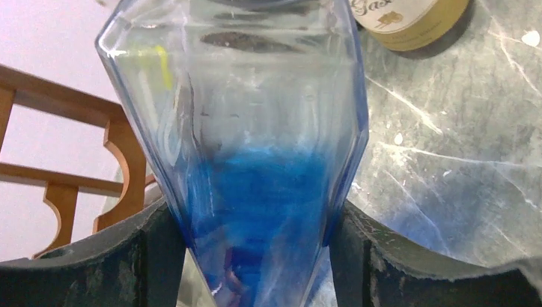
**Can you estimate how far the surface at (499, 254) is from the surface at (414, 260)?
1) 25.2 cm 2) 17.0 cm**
2

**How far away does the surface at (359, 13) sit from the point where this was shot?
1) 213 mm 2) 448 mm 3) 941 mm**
1

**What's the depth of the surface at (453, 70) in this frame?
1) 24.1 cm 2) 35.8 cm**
1

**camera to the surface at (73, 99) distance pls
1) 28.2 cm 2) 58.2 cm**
1

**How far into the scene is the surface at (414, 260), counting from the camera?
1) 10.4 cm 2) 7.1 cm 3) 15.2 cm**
2

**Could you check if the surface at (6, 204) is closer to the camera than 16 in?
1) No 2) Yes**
1

